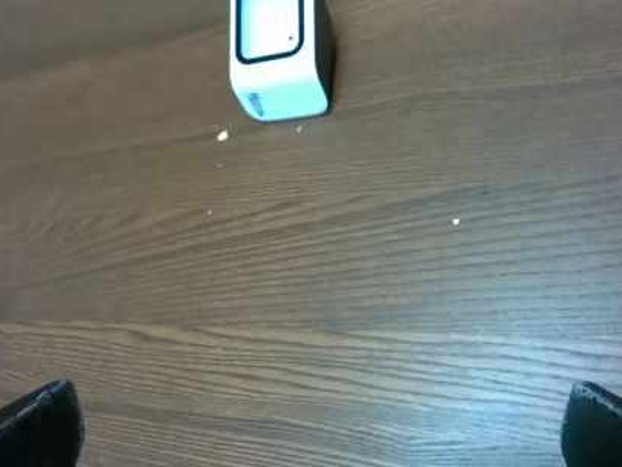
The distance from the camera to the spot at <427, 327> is 373 mm.
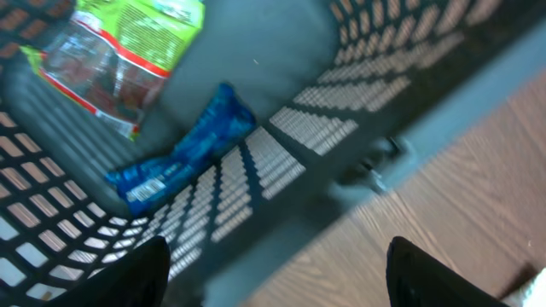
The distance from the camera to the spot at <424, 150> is 104 mm.
